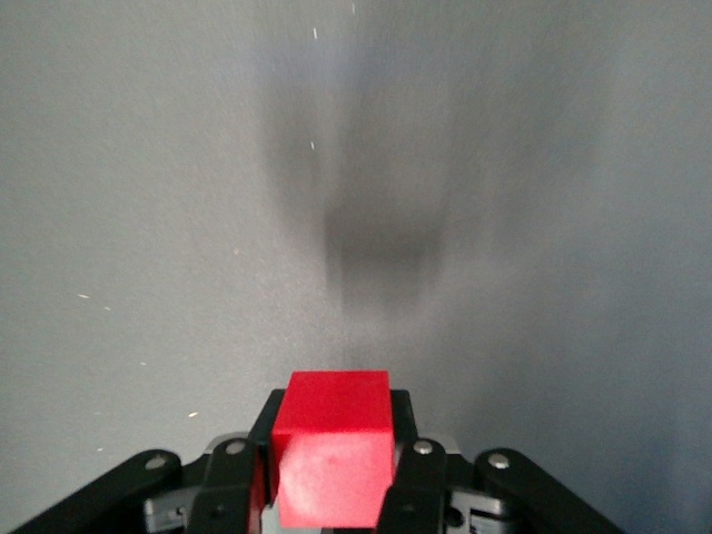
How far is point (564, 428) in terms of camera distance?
0.24 m

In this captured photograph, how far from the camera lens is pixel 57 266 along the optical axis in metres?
0.20

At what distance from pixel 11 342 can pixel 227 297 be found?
0.11 m

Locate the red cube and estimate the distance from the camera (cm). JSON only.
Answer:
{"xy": [332, 458], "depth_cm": 11.6}

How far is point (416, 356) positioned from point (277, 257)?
0.283ft

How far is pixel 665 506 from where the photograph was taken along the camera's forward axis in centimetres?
25.3

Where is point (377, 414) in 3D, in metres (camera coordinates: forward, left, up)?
(0.122, -0.005, -0.041)

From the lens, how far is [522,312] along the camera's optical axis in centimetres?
21.2

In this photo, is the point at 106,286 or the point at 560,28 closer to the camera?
the point at 560,28

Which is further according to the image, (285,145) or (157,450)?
(285,145)

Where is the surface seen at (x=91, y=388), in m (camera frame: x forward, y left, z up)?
(0.226, 0.142, -0.064)

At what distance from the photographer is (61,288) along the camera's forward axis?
205mm

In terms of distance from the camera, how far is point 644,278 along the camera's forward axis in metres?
0.20

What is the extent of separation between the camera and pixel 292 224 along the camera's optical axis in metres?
0.20

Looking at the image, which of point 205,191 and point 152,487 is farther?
point 205,191

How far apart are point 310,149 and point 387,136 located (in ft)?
0.11

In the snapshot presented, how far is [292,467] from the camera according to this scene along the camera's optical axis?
0.12m

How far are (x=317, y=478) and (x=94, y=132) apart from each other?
6.36 inches
